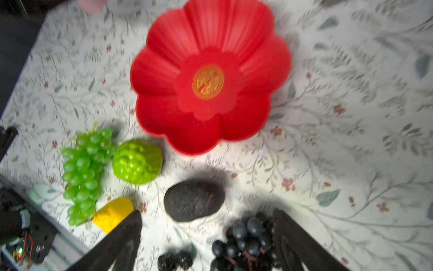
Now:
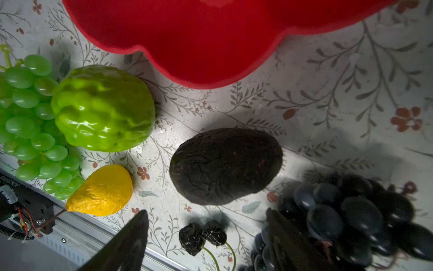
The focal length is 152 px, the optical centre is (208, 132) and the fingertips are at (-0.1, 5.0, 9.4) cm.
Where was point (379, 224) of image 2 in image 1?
[260, 229]
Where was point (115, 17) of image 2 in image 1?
[155, 119]
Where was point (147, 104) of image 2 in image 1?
[159, 160]
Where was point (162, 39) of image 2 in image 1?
[174, 132]
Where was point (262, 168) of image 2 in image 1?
[211, 198]
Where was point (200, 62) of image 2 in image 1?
[189, 144]
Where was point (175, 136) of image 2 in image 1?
[170, 182]
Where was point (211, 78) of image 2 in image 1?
[192, 152]
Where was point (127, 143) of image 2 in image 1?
[144, 179]
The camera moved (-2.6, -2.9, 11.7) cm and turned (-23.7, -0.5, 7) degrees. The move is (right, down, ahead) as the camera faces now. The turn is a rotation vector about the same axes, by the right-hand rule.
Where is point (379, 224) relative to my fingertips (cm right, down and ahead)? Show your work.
In image 1: (260, 229)
Lens distortion: small
With the camera's turn undone = (260, 229) rotated by (23.7, 0.5, -7) degrees = (260, 150)
Parallax in x = 260 - 379 = -119 px
Pixels from centre = 260 - 208 = 52 px
Depth = (focal length × move right - pixels from centre × move ahead) / parallax = (152 × (-2.6) - 52 × 11.7) / (-119) = (-395.2 - 608.4) / (-119) = -1003.6 / (-119) = 8.4 cm
Right of the camera ≈ 9.5 cm
Down from the camera ≈ 4.8 cm
Offset = (right, down, depth) - fingertips = (9.5, 4.8, 8.4) - (-0.1, 5.0, 9.4) = (9.6, -0.2, -1.0) cm
Between the fingers? no
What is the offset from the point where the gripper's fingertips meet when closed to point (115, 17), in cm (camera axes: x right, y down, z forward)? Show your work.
In image 1: (155, 119)
Lens distortion: small, but non-square pixels can throw off triangulation
Depth ≈ 11.8 cm
Right of the camera ≈ -7.2 cm
Down from the camera ≈ -8.3 cm
Offset = (right, down, depth) - fingertips = (-7.2, -8.3, 11.8) - (-0.1, 5.0, 9.4) = (-7.1, -13.3, 2.4) cm
Between the fingers? no
